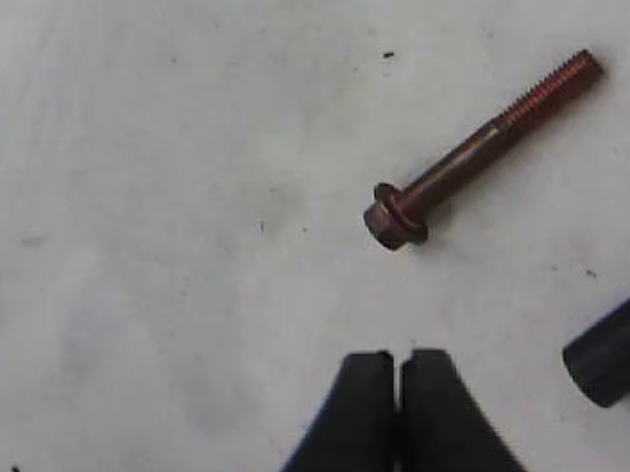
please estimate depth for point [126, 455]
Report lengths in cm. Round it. Approx. 31 centimeters.
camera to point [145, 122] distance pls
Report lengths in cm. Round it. Approx. 29 centimeters.
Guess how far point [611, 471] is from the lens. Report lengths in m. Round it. Approx. 0.22 meters.
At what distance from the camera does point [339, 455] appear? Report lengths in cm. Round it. Approx. 9 centimeters.
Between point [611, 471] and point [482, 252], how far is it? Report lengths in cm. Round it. Approx. 6 centimeters.
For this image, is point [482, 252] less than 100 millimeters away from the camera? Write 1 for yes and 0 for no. 0
